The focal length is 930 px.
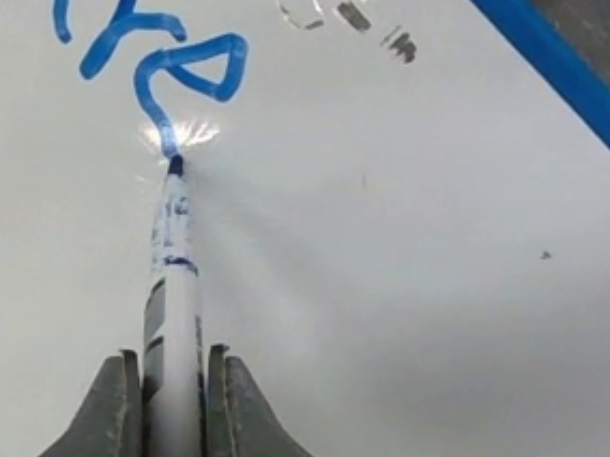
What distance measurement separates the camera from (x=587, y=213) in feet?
0.58

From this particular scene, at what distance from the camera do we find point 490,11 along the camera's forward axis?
16.3 cm

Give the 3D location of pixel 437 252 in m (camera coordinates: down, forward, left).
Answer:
(0.005, 0.187, -0.025)

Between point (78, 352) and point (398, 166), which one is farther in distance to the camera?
point (78, 352)

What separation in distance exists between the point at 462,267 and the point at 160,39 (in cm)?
7.4

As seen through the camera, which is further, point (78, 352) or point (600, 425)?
point (78, 352)

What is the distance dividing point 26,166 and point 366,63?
0.08 meters

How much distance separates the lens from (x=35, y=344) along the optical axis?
8.82 inches

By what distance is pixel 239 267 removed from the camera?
199 mm

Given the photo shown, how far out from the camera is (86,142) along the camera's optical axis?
0.633 ft

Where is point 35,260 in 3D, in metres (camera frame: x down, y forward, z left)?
(0.007, 0.211, 0.063)

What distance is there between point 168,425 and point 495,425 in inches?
4.45

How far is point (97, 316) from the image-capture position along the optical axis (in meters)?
0.21

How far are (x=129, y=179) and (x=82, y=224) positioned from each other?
0.057ft

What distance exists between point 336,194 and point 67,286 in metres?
0.07

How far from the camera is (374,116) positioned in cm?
17.6

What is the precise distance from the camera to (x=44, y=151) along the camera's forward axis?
7.73 inches

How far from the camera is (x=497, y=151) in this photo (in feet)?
0.57

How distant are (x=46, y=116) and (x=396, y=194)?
7.4 cm

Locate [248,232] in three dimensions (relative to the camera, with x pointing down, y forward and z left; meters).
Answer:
(0.001, 0.194, 0.012)

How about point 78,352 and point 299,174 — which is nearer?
point 299,174
